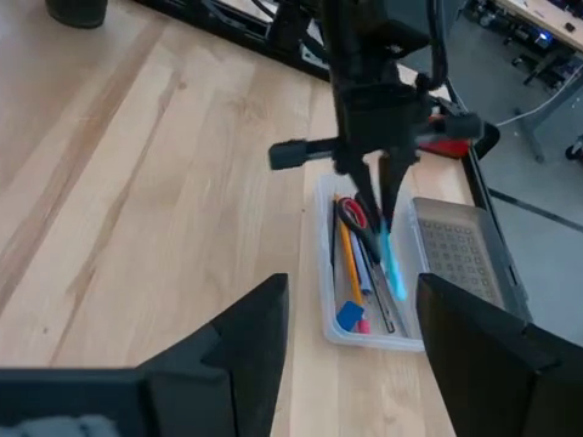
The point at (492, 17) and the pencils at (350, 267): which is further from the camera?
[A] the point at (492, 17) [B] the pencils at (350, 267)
A
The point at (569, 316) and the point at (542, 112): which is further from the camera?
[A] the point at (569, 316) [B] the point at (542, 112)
B
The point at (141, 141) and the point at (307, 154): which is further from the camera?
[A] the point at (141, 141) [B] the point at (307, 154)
A
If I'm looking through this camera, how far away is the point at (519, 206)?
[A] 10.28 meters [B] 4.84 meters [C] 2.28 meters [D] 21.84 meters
C
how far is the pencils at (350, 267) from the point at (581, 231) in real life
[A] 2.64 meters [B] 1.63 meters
A
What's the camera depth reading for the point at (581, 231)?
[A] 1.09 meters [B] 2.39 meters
B
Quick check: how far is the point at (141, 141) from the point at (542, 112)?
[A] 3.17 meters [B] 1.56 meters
A
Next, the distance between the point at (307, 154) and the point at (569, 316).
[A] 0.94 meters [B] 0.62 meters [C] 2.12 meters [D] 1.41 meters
C
